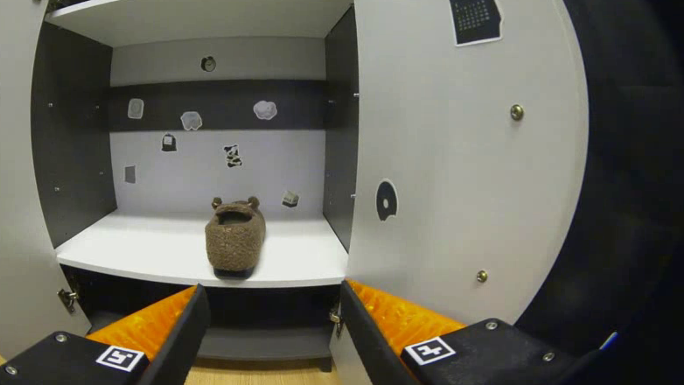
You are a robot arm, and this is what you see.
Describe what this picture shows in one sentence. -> A gripper with orange-lined jaws faces an open cabinet with a fuzzy brown animal-eared slipper on a white shelf and stickers on its back panel.
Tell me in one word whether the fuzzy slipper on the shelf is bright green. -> Brown
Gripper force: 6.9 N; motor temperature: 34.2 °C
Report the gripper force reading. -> 6.9 N
Between the shelf near column 144, row 254 and the surface at column 368, row 150, how far is it? I need it in centimetres. Leave out the unit. -> 39.7
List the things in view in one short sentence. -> There is an open cabinet, a fuzzy brown slipper, several stickers, hinges and two gripper jaws with square markers.
Which object lies further away from the lens, the shelf near column 144, row 254 or the surface at column 425, row 10? -> shelf near column 144, row 254
